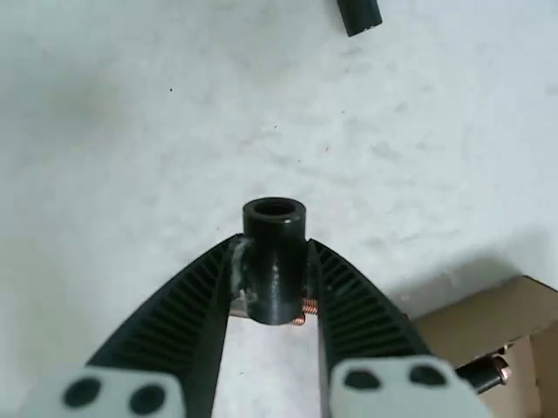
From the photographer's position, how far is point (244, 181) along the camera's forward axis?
234 mm

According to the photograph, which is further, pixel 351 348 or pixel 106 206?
pixel 106 206

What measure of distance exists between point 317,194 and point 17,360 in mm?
206

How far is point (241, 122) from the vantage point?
0.226 meters

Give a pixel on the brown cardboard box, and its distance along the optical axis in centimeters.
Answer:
(523, 305), 26.3 centimeters

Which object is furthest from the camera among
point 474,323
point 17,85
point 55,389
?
point 474,323

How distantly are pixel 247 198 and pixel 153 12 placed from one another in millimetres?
111

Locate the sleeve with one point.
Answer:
(275, 218)

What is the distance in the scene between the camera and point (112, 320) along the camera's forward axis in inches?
9.42

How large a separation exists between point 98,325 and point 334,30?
0.729 feet

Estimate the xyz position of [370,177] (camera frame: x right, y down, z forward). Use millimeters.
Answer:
(52, -20, 247)

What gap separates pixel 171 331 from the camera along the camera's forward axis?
95 mm

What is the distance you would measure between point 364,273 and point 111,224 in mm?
160

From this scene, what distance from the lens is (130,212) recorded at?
0.227 metres

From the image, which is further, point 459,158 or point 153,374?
point 459,158

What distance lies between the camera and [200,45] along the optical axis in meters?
0.215

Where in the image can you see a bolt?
(310, 306)

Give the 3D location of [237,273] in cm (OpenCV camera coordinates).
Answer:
(-1.6, 2.1, 12.7)

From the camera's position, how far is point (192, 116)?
221 millimetres

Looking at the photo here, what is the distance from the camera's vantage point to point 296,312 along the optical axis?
0.132 m
